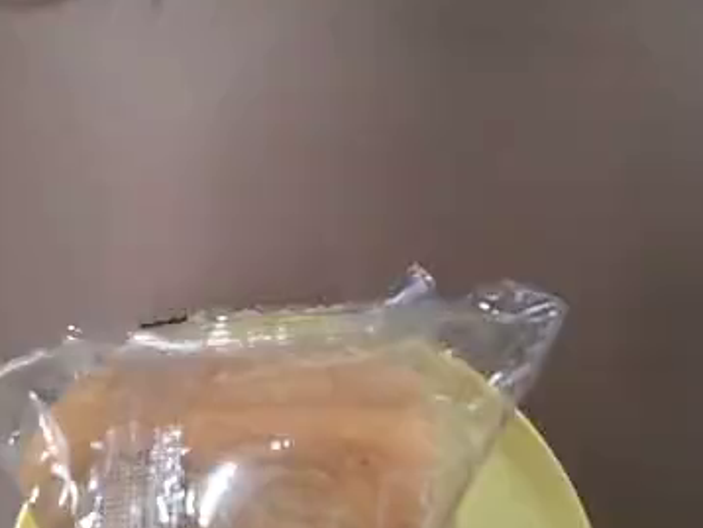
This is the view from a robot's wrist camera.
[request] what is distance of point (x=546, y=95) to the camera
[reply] 301 mm
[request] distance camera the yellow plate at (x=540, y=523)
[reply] 249 mm
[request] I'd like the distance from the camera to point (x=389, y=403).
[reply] 173 mm
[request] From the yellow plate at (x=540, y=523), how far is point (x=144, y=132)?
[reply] 200 mm
